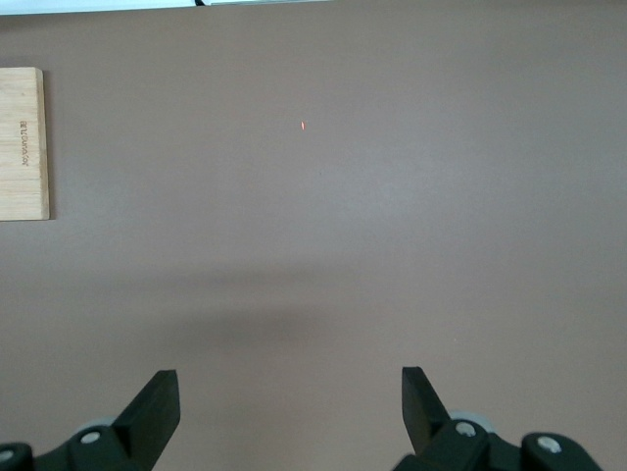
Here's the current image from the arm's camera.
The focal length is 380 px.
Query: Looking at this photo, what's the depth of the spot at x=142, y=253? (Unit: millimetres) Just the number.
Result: 613
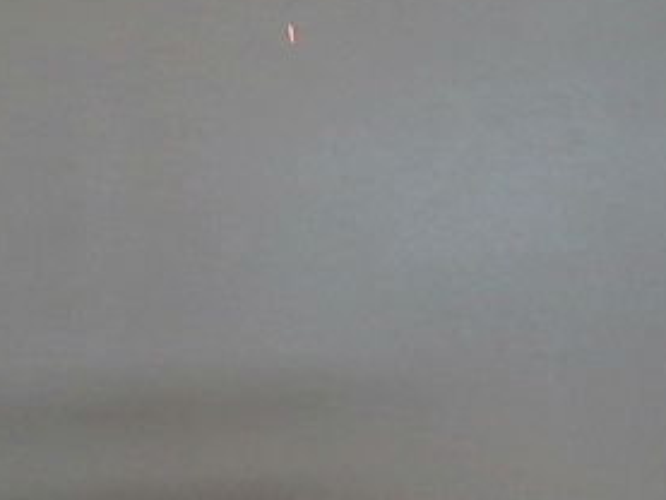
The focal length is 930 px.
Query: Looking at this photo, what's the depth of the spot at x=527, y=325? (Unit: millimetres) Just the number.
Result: 596
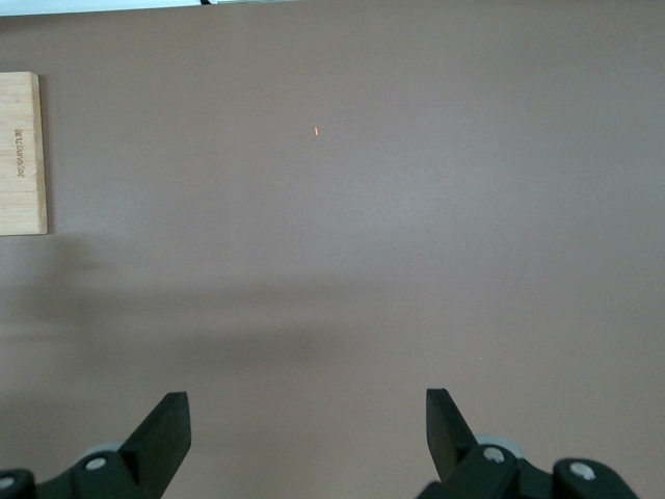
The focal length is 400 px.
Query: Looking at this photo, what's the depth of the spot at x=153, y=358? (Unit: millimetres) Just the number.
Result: 614
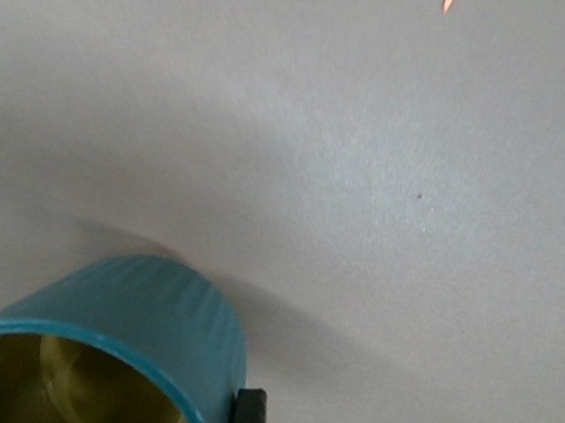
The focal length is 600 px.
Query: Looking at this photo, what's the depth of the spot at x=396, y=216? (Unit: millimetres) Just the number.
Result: 233
